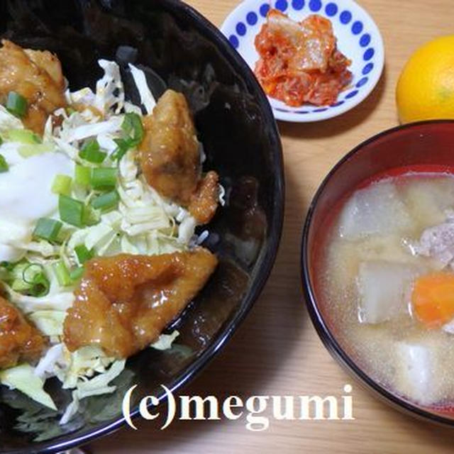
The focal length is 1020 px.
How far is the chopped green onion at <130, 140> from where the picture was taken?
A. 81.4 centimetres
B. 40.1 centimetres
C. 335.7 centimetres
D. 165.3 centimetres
B
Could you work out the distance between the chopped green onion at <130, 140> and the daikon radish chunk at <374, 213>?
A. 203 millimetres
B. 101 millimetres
B
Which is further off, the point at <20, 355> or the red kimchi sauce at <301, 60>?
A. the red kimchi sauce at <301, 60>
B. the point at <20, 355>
A
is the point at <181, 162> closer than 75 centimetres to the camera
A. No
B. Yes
B
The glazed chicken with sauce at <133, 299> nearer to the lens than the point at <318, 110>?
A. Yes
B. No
A
